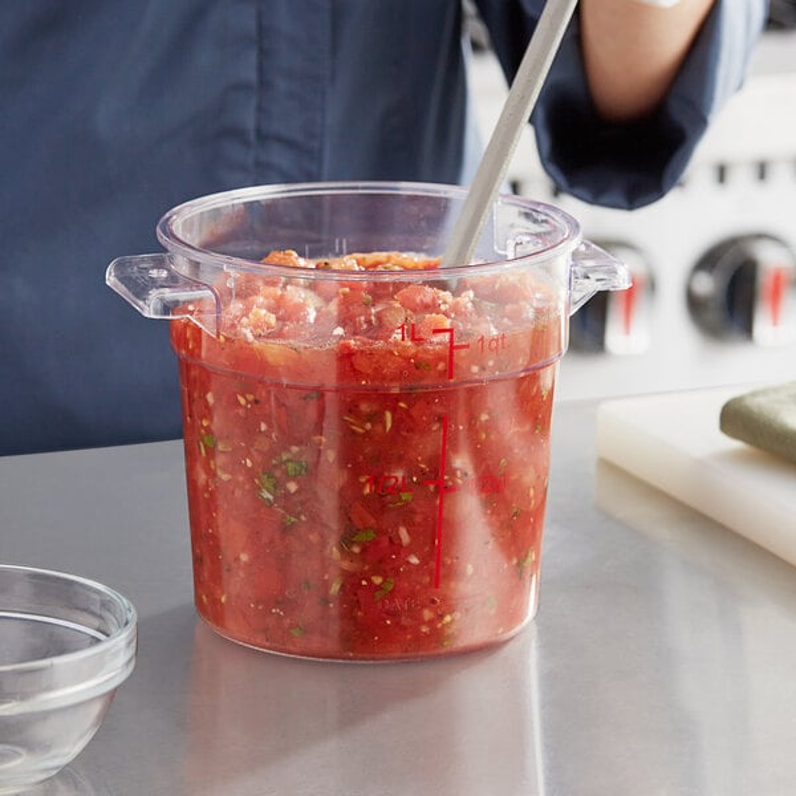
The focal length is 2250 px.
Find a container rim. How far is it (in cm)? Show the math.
Location: (356, 189)
Edges: (157, 224), (579, 228)
Size in pixels = sqrt((579 - 157)**2 + (228 - 224)**2) = 422 px
Physical size ~ 12.7 cm
Depth = focal length * physical size / size in pixels = 2250 * 12.7 / 422 = 67.7 cm
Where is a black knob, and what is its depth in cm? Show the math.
Location: (744, 289)
Edges: (715, 336), (778, 239)
Size in pixels = sqrt((778 - 715)**2 + (336 - 239)**2) = 116 px
Physical size ~ 6.2 cm
Depth = focal length * physical size / size in pixels = 2250 * 6.2 / 116 = 120.3 cm
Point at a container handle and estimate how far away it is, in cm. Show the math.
Location: (155, 287)
Edges: (108, 269), (216, 308)
Size in pixels = sqrt((216 - 108)**2 + (308 - 269)**2) = 115 px
Physical size ~ 3.3 cm
Depth = focal length * physical size / size in pixels = 2250 * 3.3 / 115 = 64.6 cm
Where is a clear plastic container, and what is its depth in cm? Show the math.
Location: (366, 410)
Edges: (350, 187), (378, 657)
Size in pixels = sqrt((378 - 350)**2 + (657 - 187)**2) = 471 px
Physical size ~ 13.4 cm
Depth = focal length * physical size / size in pixels = 2250 * 13.4 / 471 = 64.0 cm
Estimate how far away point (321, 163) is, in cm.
92.2
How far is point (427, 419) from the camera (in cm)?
62.9
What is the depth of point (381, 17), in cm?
91.7
